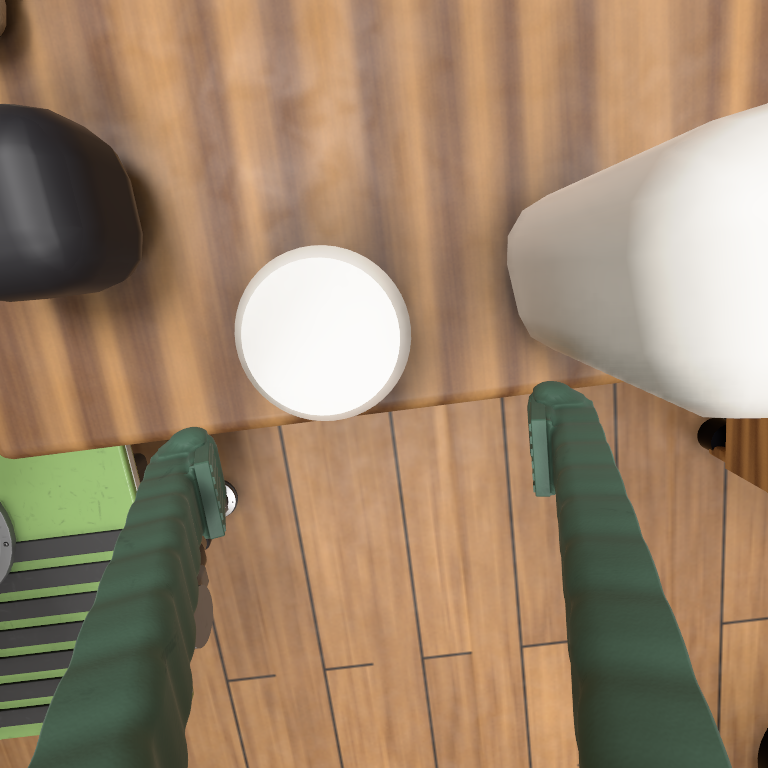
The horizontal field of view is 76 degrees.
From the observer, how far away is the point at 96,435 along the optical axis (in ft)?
1.100

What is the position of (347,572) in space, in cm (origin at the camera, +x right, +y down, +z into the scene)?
(-9.1, 47.2, 123.6)

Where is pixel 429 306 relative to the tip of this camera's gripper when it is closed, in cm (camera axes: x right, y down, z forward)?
(3.4, -7.8, 8.6)

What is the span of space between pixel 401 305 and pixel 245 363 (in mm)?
81

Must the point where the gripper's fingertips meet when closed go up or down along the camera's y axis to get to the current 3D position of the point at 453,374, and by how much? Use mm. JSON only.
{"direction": "up", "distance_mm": 35}

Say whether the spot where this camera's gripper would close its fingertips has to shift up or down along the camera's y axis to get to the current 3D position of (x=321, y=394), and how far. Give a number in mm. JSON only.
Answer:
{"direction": "up", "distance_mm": 23}

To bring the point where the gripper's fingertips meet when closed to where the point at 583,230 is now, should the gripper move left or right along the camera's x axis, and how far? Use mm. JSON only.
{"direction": "right", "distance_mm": 76}

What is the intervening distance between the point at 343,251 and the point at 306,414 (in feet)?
0.267

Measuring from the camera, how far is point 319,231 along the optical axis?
1.008 ft

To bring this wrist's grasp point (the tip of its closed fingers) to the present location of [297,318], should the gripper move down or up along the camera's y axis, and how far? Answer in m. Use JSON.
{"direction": "up", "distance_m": 0.060}

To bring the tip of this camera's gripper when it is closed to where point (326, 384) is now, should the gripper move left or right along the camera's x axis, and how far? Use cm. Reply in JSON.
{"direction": "left", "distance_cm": 2.4}

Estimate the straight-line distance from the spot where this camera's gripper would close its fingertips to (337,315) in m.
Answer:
0.064

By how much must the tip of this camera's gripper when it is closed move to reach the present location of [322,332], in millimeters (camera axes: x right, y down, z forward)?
(-25, -53, 4)

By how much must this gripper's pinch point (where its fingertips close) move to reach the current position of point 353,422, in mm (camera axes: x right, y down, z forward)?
(-67, 61, 917)

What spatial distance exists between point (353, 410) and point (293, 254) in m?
0.080

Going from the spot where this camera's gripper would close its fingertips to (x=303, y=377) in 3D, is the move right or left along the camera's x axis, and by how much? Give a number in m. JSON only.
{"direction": "left", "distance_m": 0.035}

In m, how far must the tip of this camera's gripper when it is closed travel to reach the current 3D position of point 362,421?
0.920

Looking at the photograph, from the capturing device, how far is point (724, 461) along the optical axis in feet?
3.561

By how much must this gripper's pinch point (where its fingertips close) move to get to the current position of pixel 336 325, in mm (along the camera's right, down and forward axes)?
(-18, -56, 3)

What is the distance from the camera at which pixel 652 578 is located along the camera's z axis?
0.096 meters
